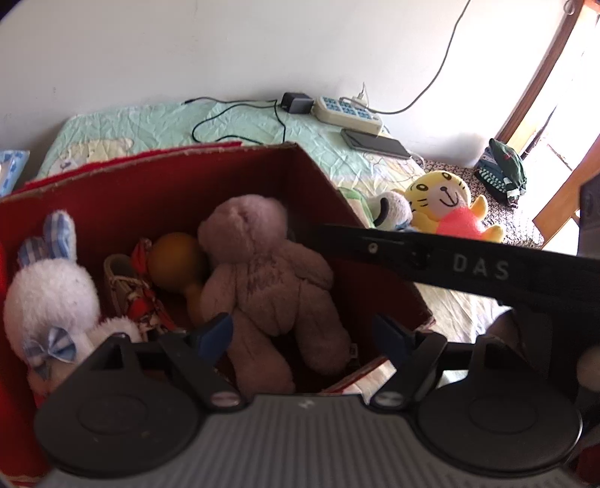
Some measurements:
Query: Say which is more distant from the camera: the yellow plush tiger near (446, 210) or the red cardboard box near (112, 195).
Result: The yellow plush tiger
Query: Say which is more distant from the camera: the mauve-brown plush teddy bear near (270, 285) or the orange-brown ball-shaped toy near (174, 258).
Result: The orange-brown ball-shaped toy
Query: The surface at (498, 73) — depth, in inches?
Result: Approx. 29.6 inches
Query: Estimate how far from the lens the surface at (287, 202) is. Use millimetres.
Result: Approx. 263 millimetres
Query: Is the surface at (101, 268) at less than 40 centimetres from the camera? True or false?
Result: True
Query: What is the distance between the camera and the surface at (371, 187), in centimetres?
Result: Approx. 47.4 centimetres
